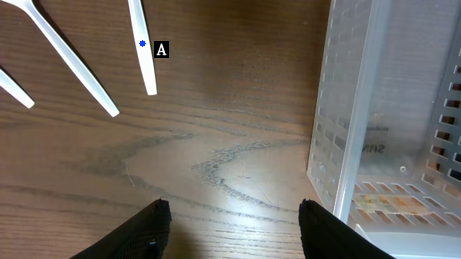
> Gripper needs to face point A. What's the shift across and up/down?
left 73 millimeters; up 52 millimeters
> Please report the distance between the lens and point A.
189 millimeters
